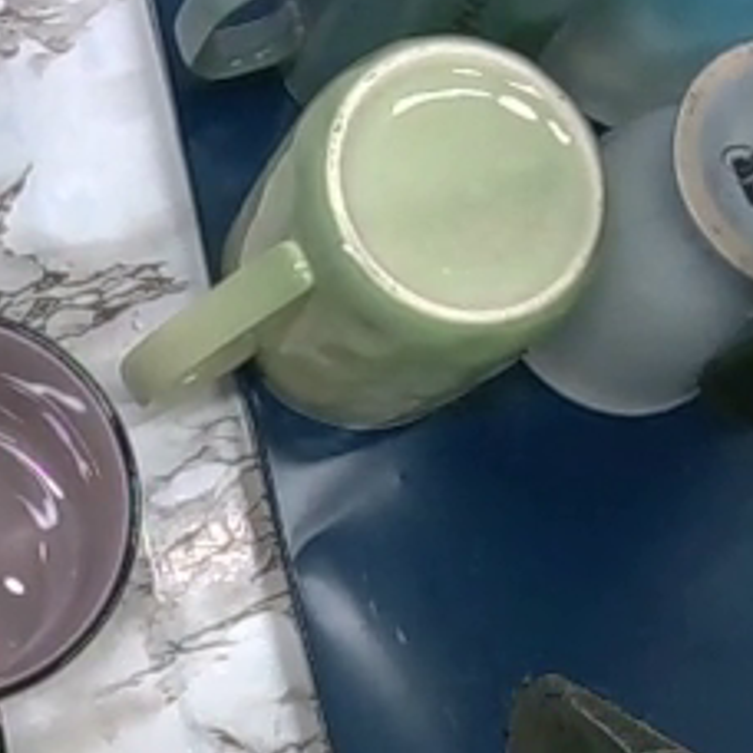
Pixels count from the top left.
Is the green mug narrow enough for gripper fingers that max out at 10 centimetres? (Y/N)
=> Y
Image-space vertical direction needed to move the dark blue tray @ (500, 543) onto the green mug: up or down?
=> up
